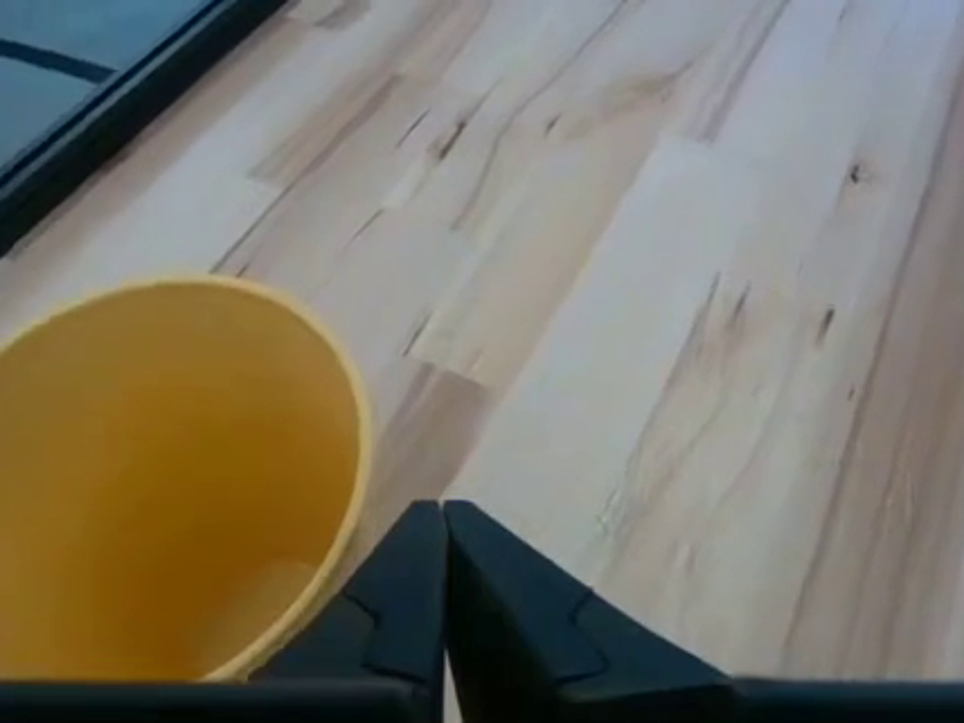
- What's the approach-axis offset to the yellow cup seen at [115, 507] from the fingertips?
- 0.032 m
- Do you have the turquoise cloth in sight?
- no
